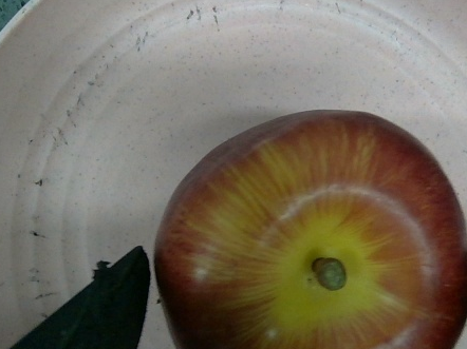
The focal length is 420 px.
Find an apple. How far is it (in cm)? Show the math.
Pixel: (313, 264)
Edges: (164, 308), (465, 233)
Apparent span = √((465 − 164)² + (308 − 233)²) = 310 px
Real span ≈ 6.8 cm
Depth = focal length × real span / apparent span = 420 × 6.8 / 310 = 9.2 cm
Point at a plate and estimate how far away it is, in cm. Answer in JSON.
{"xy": [186, 36], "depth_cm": 16.0}
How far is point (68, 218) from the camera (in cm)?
14.6
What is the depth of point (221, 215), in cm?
8.8
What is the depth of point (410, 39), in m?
0.170
